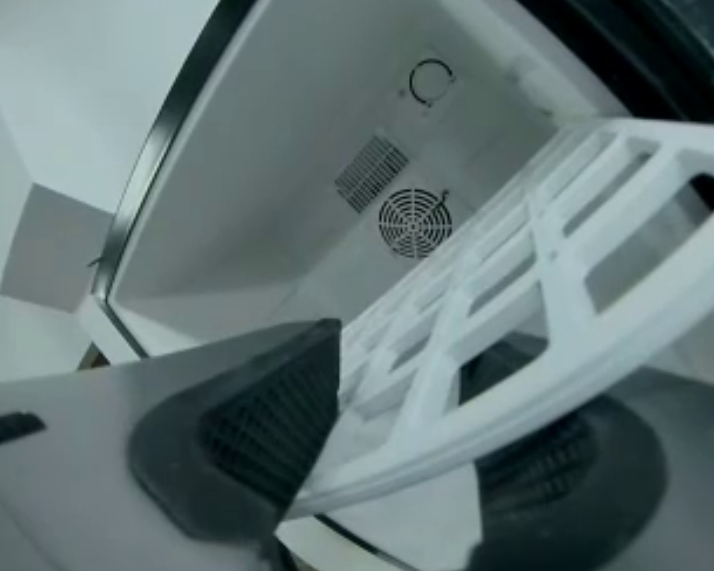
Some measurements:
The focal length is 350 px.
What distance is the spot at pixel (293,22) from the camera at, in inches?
5.8 inches
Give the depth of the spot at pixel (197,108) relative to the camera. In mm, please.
169 millimeters
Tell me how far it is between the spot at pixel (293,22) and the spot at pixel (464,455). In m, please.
0.192 meters
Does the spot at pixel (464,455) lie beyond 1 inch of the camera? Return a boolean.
True
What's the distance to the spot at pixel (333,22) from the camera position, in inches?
6.5 inches
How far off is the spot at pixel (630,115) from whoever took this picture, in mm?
101 millimeters
